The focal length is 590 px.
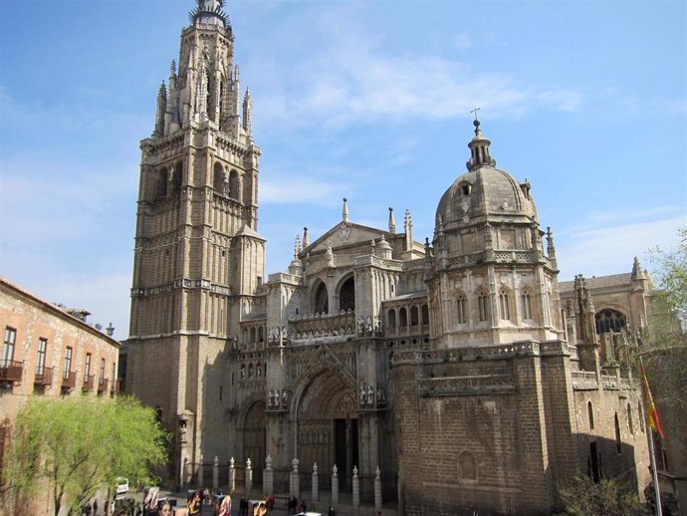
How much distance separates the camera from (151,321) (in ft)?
145

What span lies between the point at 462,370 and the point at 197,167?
27.7 metres

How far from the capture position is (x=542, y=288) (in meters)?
29.2

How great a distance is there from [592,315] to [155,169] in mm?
35008

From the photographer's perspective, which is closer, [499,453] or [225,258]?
[499,453]

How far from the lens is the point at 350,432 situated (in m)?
37.3

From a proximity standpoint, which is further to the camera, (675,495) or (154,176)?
(154,176)

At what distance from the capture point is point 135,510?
2964 centimetres

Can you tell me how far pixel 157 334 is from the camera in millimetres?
43469

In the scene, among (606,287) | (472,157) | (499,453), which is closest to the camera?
(499,453)

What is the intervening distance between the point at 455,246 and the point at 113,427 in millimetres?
18723

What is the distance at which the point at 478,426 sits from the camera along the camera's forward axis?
2516cm

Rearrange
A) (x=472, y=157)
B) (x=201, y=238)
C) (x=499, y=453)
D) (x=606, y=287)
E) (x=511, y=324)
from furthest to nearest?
(x=606, y=287)
(x=201, y=238)
(x=472, y=157)
(x=511, y=324)
(x=499, y=453)

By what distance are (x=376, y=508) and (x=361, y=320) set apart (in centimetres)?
1077

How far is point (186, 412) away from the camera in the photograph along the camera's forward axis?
40000mm

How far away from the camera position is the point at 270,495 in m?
34.8

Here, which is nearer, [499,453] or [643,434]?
[499,453]

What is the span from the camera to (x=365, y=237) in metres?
42.1

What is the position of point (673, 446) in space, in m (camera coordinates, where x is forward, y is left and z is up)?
(30.25, -16.84, -9.63)

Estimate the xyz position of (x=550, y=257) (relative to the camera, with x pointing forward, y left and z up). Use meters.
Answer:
(31.72, -11.06, 0.03)

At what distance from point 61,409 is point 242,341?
23590mm

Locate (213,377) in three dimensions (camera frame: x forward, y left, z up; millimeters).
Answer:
(42250, 9262, -8481)

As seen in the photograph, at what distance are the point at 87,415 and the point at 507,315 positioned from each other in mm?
19218
